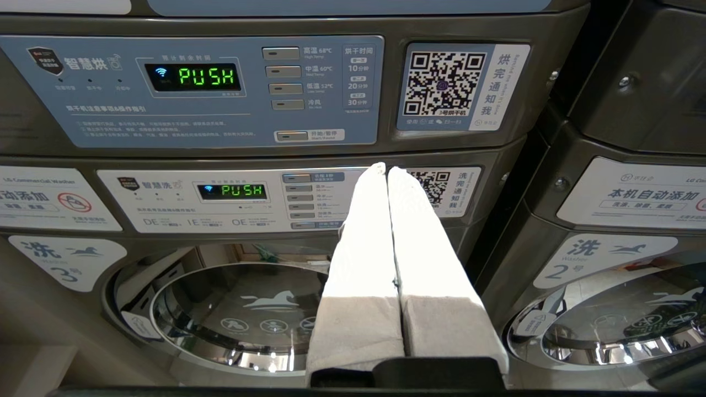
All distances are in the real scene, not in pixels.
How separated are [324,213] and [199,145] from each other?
0.151m

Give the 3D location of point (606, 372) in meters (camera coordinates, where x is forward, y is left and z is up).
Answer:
(0.915, -0.637, -0.431)

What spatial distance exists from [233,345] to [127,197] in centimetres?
46.2

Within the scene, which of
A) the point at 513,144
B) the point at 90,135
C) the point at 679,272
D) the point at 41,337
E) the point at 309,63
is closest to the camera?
the point at 309,63

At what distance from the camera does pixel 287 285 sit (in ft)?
1.959

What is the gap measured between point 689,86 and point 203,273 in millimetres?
634

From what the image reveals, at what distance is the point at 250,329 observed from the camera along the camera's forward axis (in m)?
0.695

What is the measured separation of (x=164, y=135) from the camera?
0.325 metres

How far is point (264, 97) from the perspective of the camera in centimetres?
29.8

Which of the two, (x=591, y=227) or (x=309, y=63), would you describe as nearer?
(x=309, y=63)

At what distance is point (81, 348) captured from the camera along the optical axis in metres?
0.761

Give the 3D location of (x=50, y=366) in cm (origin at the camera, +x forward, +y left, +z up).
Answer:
(74.8, 63.0, -34.1)

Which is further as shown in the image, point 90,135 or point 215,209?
point 215,209

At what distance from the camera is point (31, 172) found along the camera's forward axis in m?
0.366

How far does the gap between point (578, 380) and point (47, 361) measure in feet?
4.122

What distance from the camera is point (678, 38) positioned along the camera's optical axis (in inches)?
11.61

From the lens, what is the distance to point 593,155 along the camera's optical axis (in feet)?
1.291

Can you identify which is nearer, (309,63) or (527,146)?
(309,63)

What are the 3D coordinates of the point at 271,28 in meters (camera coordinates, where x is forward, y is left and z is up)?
(0.257, 0.059, 0.123)

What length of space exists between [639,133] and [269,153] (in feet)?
1.187

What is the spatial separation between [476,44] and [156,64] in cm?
24.6

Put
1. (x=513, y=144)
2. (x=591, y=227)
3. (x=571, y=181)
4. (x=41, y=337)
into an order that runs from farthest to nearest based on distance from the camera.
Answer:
(x=41, y=337) > (x=591, y=227) > (x=571, y=181) > (x=513, y=144)

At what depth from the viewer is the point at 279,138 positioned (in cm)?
33.1
